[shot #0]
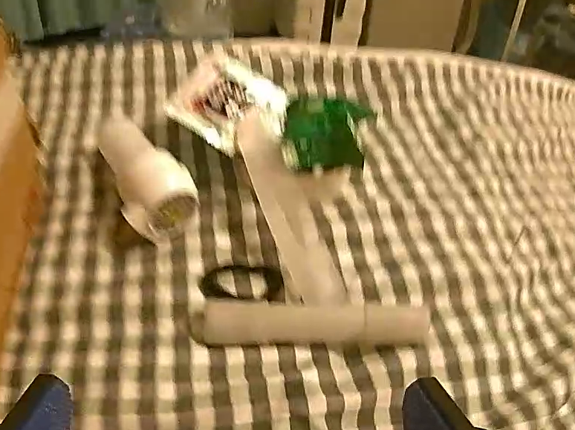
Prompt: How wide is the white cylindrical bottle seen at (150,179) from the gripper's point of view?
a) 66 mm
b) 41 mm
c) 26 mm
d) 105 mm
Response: b) 41 mm

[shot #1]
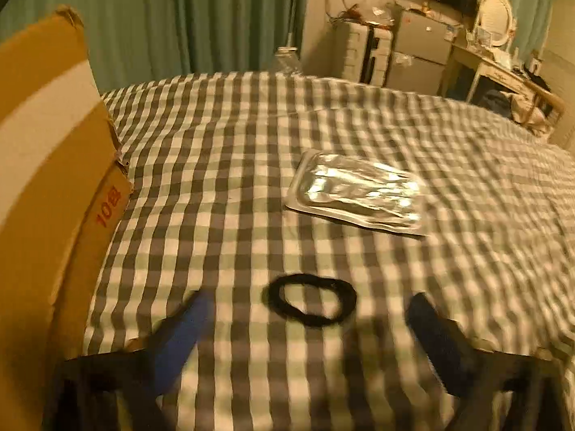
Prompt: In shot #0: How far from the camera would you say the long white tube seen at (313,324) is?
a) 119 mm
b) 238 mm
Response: b) 238 mm

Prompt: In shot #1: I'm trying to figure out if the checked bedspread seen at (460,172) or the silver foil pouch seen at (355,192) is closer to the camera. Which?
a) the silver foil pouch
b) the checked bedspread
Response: a) the silver foil pouch

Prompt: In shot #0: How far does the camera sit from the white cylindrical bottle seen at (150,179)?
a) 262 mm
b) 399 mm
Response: a) 262 mm

